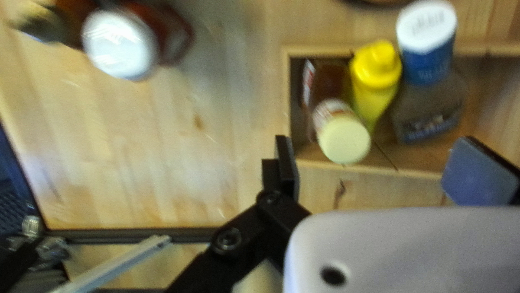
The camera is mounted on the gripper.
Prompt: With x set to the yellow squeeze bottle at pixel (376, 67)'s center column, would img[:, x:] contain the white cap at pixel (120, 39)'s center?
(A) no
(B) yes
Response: (A) no

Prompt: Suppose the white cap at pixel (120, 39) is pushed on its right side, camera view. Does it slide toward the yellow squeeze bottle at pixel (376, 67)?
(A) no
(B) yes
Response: (A) no

